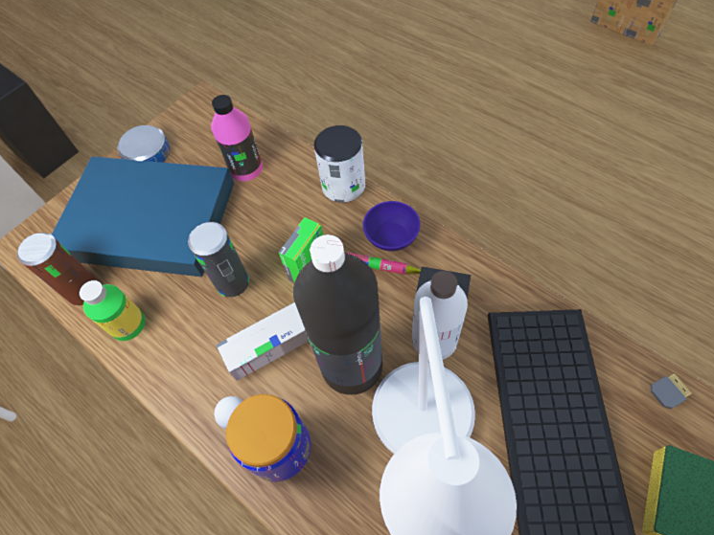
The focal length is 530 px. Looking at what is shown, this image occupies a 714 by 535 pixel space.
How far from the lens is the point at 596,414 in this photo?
26.71 inches

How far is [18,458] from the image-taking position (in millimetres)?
1624

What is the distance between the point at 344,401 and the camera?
2.376ft

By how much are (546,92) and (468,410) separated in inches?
75.63

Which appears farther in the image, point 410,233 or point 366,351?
point 410,233

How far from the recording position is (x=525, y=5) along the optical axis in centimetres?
253.4

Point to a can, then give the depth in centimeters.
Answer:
(55, 266), 73.2 centimeters

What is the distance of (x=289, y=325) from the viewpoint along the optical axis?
29.18 inches

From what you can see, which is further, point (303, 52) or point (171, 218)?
point (303, 52)

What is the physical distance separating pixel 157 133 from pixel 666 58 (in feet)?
7.377

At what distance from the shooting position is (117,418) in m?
1.668

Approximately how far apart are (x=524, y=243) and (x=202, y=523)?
1.372 m

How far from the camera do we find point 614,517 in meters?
0.620

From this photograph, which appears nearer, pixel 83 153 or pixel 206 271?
pixel 206 271

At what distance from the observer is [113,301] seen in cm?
72.5

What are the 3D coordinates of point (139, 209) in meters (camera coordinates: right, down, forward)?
(-0.353, -0.095, 0.860)

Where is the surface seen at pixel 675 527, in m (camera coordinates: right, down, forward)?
(0.353, 0.289, 0.591)

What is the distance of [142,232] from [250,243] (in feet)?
0.554

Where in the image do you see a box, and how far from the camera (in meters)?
[142,213], 0.854 meters
